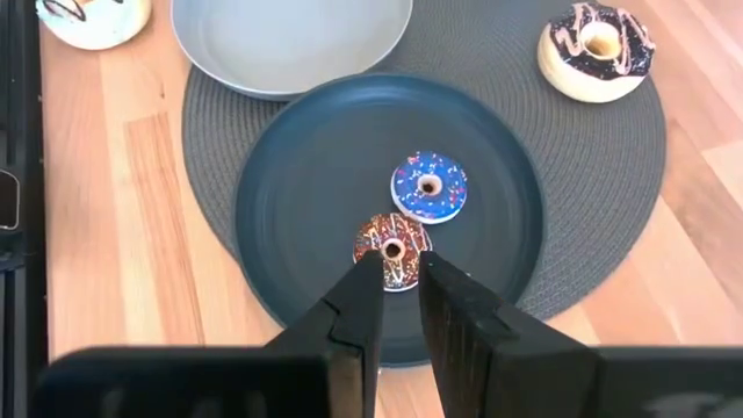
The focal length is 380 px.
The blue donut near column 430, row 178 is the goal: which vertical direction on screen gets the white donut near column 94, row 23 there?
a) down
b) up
a) down
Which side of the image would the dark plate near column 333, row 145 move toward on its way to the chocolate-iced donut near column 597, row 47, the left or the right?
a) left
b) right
b) right
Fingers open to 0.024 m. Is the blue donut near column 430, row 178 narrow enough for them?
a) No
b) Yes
a) No
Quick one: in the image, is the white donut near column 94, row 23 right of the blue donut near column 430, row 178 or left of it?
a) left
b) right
a) left
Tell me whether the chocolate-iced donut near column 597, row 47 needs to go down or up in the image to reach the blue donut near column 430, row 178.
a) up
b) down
b) down
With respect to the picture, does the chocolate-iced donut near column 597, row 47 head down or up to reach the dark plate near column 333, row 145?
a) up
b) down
b) down
